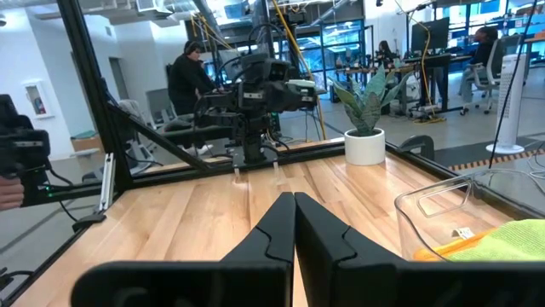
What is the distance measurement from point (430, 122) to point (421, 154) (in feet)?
13.125

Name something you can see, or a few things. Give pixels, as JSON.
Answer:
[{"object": "person", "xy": [188, 78]}]

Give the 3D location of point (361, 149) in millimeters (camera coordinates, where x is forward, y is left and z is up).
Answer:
(691, -228, 18)

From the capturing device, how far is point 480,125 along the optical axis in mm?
3611

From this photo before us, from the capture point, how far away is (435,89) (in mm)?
4080

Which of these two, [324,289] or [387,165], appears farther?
[387,165]

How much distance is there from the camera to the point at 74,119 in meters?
4.495

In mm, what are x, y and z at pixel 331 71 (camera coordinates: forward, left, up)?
(4597, -1021, 1427)

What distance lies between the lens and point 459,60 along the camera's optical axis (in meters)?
3.872

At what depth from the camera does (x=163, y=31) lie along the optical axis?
463.6 cm

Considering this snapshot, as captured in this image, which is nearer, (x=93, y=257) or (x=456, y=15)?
(x=93, y=257)

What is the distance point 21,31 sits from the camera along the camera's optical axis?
4047 millimetres

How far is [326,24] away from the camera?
14.570 ft

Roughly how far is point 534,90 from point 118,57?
259.30 inches

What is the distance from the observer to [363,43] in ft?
14.750

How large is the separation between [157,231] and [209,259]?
0.161 meters

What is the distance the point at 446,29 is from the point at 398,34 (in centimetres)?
85.0

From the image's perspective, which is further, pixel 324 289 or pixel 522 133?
pixel 522 133
